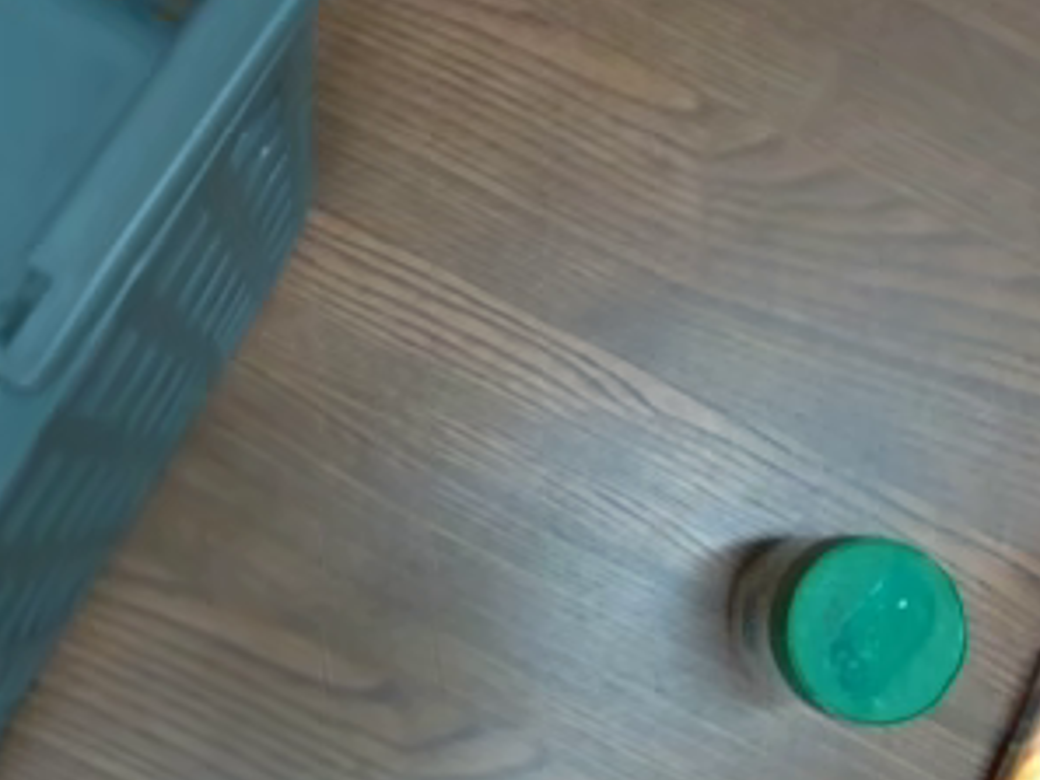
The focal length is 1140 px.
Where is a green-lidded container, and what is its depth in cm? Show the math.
Location: (849, 634)
Edge pixels: (849, 540), (849, 722)
Size in pixels = 722 - 540 = 182 px
Actual size ≈ 6.3 cm
Depth = focal length · actual size / size in pixels = 1140 · 6.3 / 182 = 39.5 cm
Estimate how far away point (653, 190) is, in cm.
49.4
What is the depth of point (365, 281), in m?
0.480
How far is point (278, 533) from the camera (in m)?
0.466
